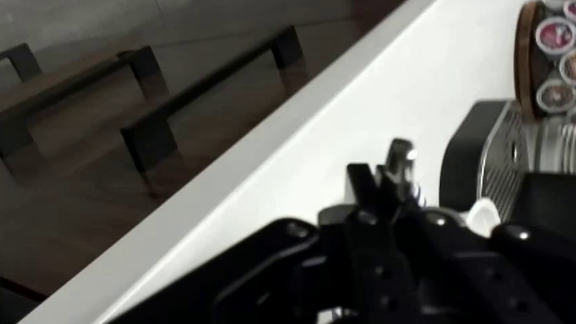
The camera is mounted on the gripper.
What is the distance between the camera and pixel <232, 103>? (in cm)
43.0 centimeters.
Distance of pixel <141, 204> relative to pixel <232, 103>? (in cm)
14.8 centimeters.
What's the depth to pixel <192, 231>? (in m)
0.238 meters.
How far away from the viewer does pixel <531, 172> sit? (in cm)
63.5 centimeters.
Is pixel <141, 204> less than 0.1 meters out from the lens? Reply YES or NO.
NO.
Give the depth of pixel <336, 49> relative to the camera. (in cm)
49.0 centimeters.
